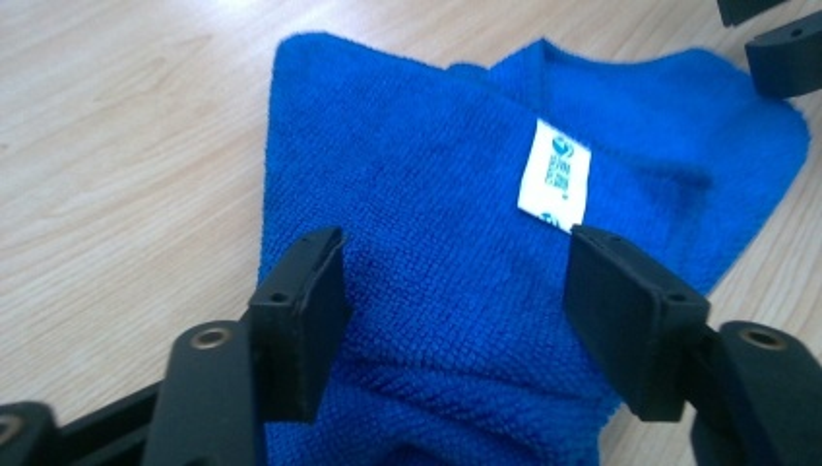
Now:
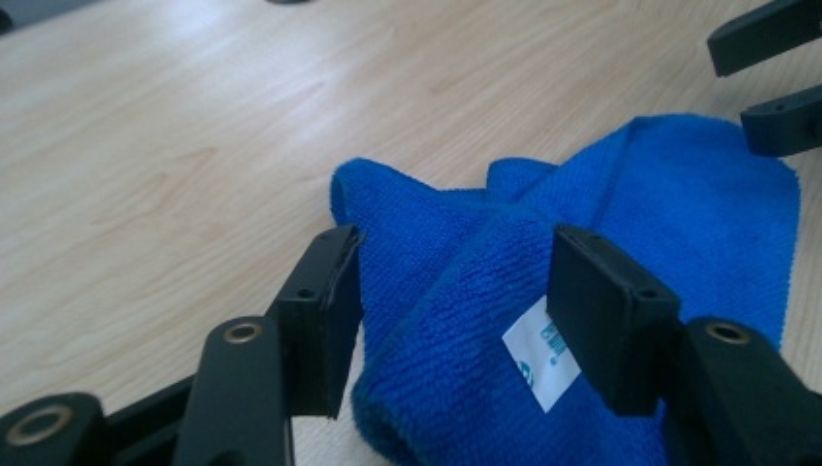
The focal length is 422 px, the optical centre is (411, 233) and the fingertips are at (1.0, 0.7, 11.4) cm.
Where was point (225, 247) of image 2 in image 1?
[216, 121]
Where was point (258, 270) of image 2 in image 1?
[246, 140]
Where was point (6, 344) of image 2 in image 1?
[17, 198]
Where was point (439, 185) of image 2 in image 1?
[431, 65]
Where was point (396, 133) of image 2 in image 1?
[391, 18]
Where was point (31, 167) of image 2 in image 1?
[39, 53]
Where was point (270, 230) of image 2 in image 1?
[260, 105]
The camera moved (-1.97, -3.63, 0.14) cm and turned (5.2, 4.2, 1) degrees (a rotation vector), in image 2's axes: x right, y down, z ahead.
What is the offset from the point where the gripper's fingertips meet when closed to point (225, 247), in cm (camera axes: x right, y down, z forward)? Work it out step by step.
Match in image 1: (216, 121)
Lens distortion: small
Corrected for the turn = (216, 121) rotated by (-5.2, -4.2, -1) degrees = (180, 161)
Parallax in y = 161 - 247 = -86 px
Pixels from centre = 161 - 233 = -72 px
Depth = (focal length · move down - pixels from centre · move ahead) / parallax = (422 · (-3.63) - (-72) · 0.14) / (-86) = (-1531.86 - (-10.08)) / (-86) = -1521.78 / (-86) = 17.7 cm
Right of the camera = (x - centre x) · depth / focal length = (225 - 411) · 17.7 / 422 = -7.8 cm
Down from the camera = (y - centre y) · depth / focal length = (247 - 233) · 17.7 / 422 = 0.6 cm
Offset = (right, down, depth) - fingertips = (-7.8, 0.6, 17.7) - (1.0, 0.7, 11.4) = (-8.8, -0.1, 6.3) cm
Between the fingers? no
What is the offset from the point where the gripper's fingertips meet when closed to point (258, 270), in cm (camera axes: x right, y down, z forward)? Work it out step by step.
Match in image 1: (246, 140)
Lens distortion: small
Corrected for the turn = (246, 140) rotated by (-5.2, -4.2, -1) degrees = (211, 180)
Parallax in y = 180 - 270 = -90 px
Pixels from centre = 180 - 233 = -53 px
Depth = (focal length · move down - pixels from centre · move ahead) / parallax = (422 · (-3.63) - (-53) · 0.14) / (-90) = (-1531.86 - (-7.42)) / (-90) = -1524.44 / (-90) = 16.9 cm
Right of the camera = (x - centre x) · depth / focal length = (258 - 411) · 16.9 / 422 = -6.1 cm
Down from the camera = (y - centre y) · depth / focal length = (270 - 233) · 16.9 / 422 = 1.5 cm
Offset = (right, down, depth) - fingertips = (-6.1, 1.5, 16.9) - (1.0, 0.7, 11.4) = (-7.1, 0.8, 5.5) cm
Between the fingers? no
